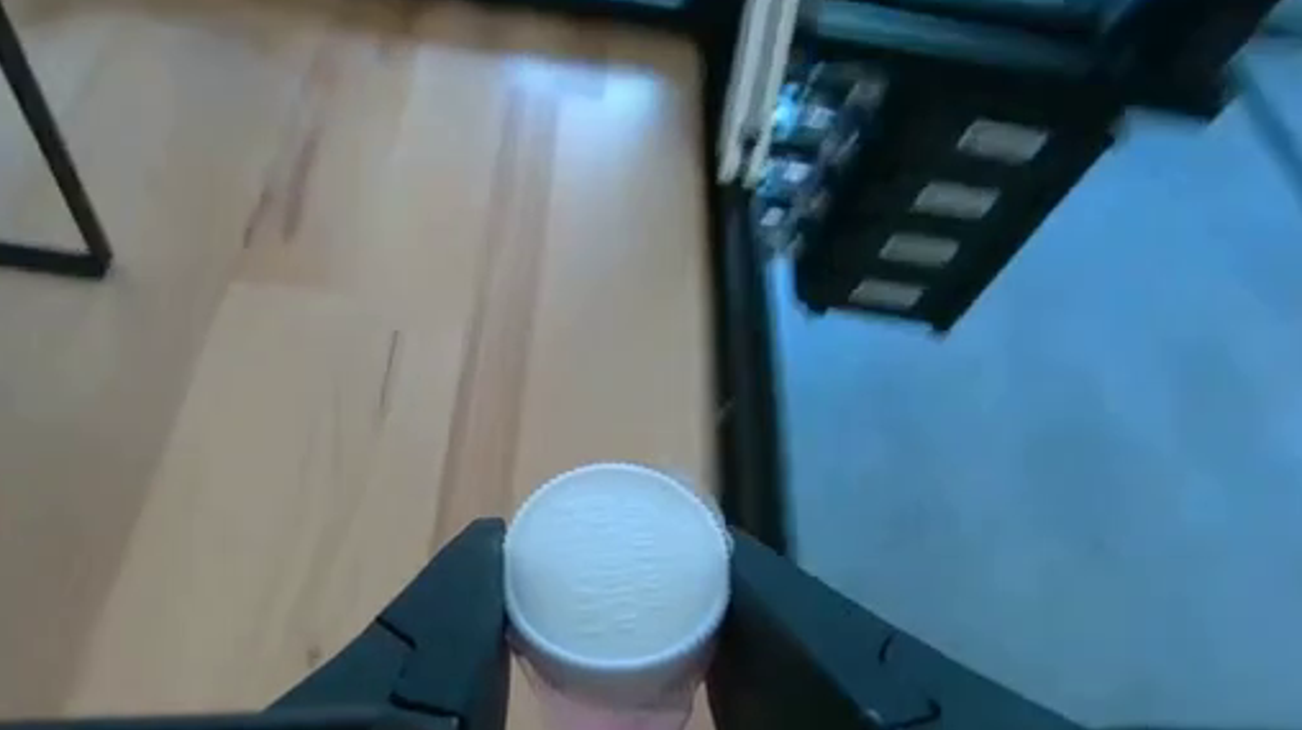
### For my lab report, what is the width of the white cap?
24 millimeters

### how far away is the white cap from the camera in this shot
94 millimeters

